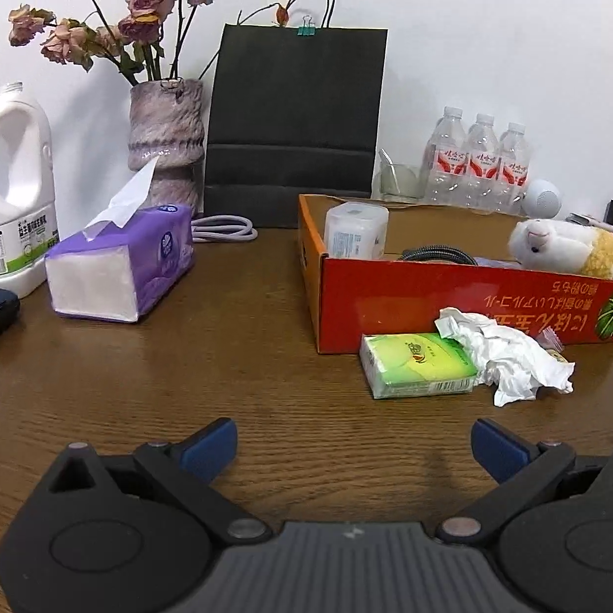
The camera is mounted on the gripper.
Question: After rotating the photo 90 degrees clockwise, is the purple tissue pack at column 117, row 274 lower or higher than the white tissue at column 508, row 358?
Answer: higher

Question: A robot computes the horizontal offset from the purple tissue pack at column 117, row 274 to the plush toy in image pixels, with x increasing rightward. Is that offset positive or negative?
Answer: positive

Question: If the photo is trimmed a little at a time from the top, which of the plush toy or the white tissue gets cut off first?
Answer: the plush toy

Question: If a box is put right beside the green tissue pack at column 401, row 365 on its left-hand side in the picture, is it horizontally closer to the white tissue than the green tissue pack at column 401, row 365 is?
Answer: no

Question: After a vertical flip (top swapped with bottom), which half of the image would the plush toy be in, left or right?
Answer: right

